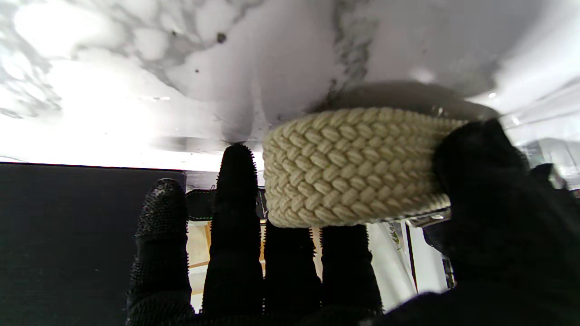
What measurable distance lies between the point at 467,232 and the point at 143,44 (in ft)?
0.292

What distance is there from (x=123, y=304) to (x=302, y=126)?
146 mm

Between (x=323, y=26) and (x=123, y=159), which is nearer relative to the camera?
(x=323, y=26)

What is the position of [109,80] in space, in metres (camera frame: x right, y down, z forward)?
(-0.051, -0.025, 0.072)

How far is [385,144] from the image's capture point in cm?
7.2

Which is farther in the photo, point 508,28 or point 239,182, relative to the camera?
point 239,182

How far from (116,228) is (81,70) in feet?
0.362

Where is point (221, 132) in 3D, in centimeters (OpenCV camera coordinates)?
(-2.9, -1.6, 11.5)

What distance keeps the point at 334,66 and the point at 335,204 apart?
41mm

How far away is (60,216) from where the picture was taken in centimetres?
13.5

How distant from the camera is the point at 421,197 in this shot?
75 mm

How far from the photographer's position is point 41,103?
80 millimetres

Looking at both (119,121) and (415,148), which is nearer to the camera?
(415,148)

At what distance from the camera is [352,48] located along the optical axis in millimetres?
66

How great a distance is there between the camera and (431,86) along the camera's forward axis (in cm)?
8.7

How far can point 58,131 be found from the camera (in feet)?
0.334

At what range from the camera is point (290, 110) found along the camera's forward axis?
0.098 metres
